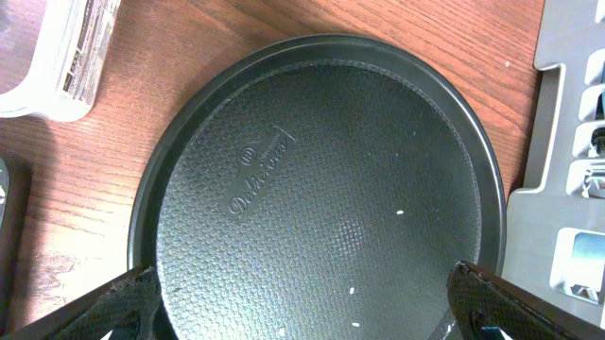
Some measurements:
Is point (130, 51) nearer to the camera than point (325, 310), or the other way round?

point (130, 51)

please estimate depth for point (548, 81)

36.4 cm

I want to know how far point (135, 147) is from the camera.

22.9 cm

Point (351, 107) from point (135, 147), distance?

18.5 cm

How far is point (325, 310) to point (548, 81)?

36.9 cm

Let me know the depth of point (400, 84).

30.5 cm

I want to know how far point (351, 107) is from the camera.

28.7 cm

